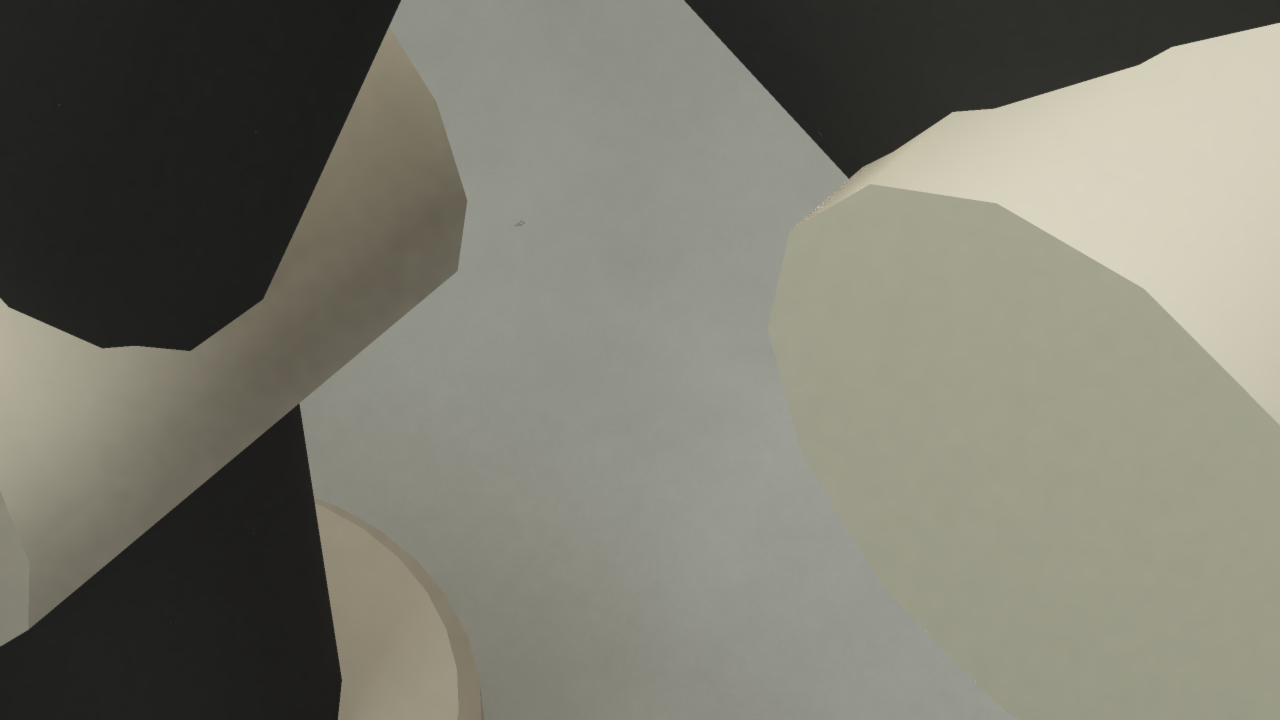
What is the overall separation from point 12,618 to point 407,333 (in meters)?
0.24

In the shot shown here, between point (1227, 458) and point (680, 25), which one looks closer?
point (1227, 458)

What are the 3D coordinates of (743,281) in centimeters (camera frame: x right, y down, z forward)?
(2.2, -1.7, 108.5)

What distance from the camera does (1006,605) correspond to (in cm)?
64.2

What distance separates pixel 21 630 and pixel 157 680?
2.53 inches

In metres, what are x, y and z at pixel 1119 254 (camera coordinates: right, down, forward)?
(0.054, -0.012, 0.582)

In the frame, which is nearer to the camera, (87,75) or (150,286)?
(87,75)

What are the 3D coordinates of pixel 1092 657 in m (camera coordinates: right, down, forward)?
(0.056, 0.037, 0.635)

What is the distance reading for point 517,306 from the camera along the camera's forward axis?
108.4 cm

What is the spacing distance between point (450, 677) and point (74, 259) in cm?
19.7

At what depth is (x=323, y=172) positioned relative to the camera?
0.85m

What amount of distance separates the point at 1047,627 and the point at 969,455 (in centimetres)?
2.7

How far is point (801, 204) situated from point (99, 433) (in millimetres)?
300

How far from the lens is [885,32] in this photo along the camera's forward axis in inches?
24.04

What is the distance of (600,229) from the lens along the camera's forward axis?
1.10 metres

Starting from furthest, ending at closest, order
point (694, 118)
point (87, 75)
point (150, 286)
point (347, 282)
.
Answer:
1. point (694, 118)
2. point (347, 282)
3. point (150, 286)
4. point (87, 75)

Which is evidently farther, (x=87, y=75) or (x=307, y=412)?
(x=307, y=412)

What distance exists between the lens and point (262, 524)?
2.954 feet

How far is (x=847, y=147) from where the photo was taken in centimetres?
62.9

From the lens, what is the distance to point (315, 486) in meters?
1.05

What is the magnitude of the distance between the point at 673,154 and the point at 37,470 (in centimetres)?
31.4

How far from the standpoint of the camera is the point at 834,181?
1104 mm

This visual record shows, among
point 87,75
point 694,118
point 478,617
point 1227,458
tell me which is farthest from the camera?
point 694,118
